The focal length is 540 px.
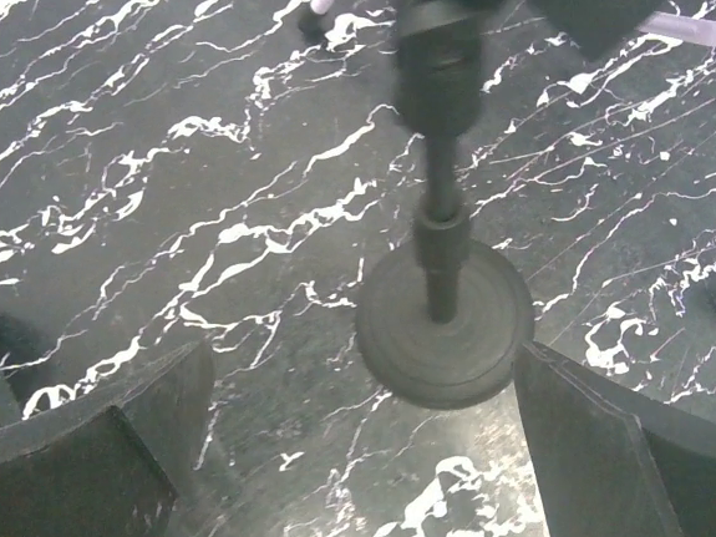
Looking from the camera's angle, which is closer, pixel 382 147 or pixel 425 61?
pixel 425 61

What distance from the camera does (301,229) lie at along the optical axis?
37.9cm

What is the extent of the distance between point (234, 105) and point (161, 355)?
20.1 centimetres

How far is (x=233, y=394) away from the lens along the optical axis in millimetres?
344

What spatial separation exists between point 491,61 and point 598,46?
327 mm

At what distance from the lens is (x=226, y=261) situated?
380mm

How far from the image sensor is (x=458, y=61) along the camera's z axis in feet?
0.393

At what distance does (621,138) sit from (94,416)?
0.374 metres

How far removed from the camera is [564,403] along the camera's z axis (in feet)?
0.358

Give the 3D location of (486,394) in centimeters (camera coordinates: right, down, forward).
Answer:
(7.6, 7.5, 31.8)

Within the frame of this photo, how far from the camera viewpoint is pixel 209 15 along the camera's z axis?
47.0 cm

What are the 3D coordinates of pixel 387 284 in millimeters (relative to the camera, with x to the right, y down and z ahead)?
(20, 11, 352)

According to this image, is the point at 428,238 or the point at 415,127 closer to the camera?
the point at 415,127

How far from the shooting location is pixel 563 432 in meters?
0.109

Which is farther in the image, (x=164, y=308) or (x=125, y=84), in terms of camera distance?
(x=125, y=84)

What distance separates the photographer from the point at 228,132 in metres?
0.420

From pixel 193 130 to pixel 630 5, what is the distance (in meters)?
0.378
